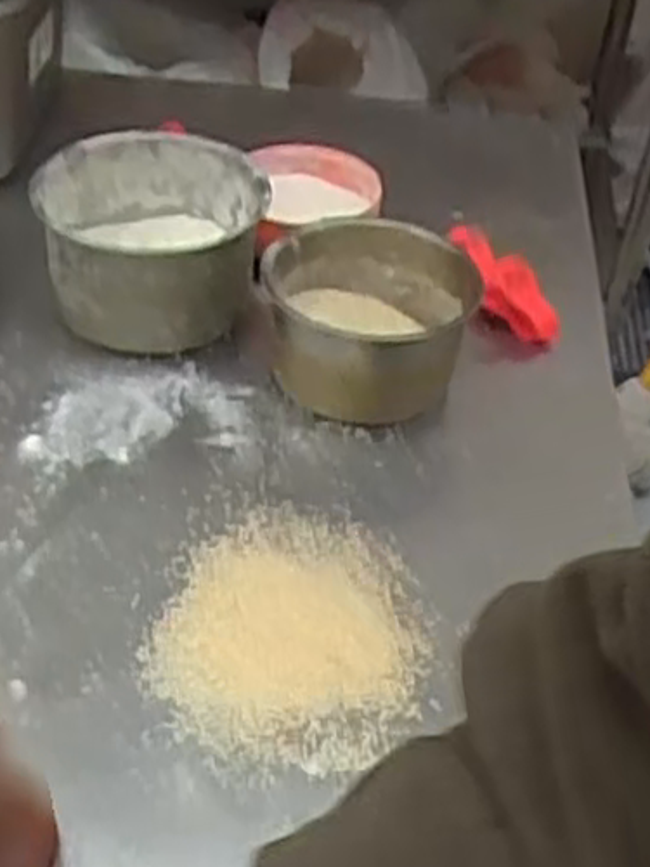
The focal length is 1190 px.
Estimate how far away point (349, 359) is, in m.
0.721
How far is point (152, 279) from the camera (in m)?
0.760
